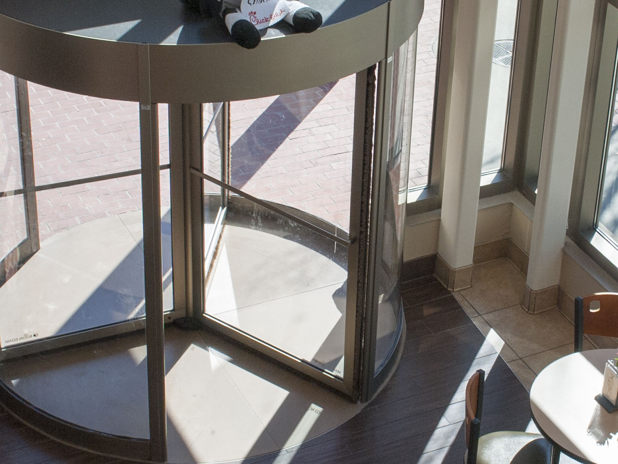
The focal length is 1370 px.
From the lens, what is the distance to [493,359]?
28.1 feet

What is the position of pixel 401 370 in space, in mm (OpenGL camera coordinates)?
(569, -840, -8429)

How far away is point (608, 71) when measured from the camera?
8307 mm

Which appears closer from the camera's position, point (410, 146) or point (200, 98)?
point (200, 98)

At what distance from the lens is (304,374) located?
833 cm

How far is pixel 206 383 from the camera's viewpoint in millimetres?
8285

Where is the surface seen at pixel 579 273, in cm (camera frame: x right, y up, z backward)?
(174, -28, -877)

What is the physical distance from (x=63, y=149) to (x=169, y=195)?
0.63 meters

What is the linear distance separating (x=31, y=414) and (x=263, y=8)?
287 centimetres

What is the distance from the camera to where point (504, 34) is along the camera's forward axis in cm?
891

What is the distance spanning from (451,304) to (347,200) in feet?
5.09

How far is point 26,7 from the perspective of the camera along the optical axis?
680 centimetres

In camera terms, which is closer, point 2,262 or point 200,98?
point 200,98

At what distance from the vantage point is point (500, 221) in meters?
9.33

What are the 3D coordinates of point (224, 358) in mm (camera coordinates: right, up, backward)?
(-497, -753, -8462)

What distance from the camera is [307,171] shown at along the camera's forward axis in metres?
7.82

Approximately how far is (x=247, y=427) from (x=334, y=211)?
1.31 m

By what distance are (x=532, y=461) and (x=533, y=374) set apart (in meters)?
1.63

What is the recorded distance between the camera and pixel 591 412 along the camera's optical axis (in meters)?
6.57

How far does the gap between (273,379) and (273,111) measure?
1.69 m

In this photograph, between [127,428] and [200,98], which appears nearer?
[200,98]
